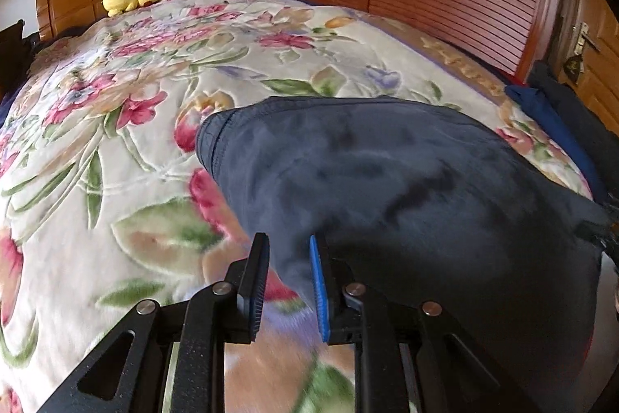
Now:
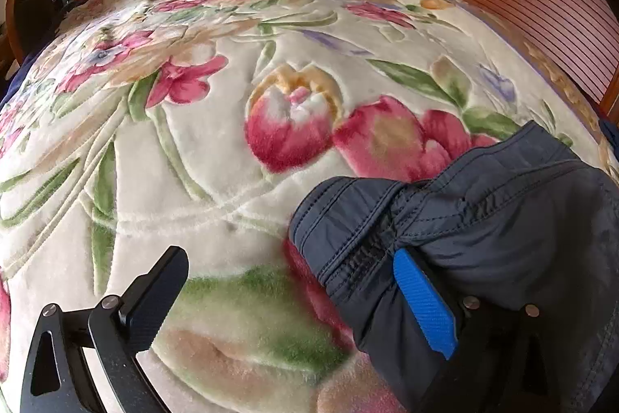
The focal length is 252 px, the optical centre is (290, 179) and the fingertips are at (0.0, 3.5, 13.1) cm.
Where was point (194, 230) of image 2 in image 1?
[145, 185]
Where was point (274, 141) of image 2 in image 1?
[189, 137]
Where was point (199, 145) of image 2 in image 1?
[149, 145]
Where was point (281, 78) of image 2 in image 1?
[197, 102]
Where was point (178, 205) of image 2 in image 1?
[138, 175]
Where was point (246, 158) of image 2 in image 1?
[173, 147]
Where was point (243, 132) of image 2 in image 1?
[173, 135]
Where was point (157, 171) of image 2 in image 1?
[126, 161]
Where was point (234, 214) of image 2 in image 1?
[165, 174]
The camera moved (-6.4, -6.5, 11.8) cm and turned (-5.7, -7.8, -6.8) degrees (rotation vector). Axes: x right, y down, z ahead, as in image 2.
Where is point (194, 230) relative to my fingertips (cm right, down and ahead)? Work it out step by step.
Match in image 1: (145, 185)
Lens distortion: too large to triangulate
Estimated depth ≈ 13.8 cm
Right of the camera ≈ -5.6 cm
Down from the camera ≈ 3.0 cm
Offset = (right, down, depth) − fingertips = (-5.6, 3.0, 13.8) − (0.0, 3.5, 13.1) = (-5.6, -0.5, 0.7) cm
Would the fingertips close on that exact spot? no
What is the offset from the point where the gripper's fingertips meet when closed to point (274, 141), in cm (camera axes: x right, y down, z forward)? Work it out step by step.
Match in image 1: (189, 137)
Lens distortion: too large to triangulate
Estimated depth ≈ 17.6 cm
Right of the camera = (x − centre x) × depth / focal length = (274 − 290) × 17.6 / 252 = -1.1 cm
Down from the camera = (y − centre y) × depth / focal length = (141 − 179) × 17.6 / 252 = -2.7 cm
Offset = (right, down, depth) − fingertips = (-1.1, -2.7, 17.6) − (0.0, 3.5, 13.1) = (-1.1, -6.2, 4.5) cm
Would the fingertips close on that exact spot? no
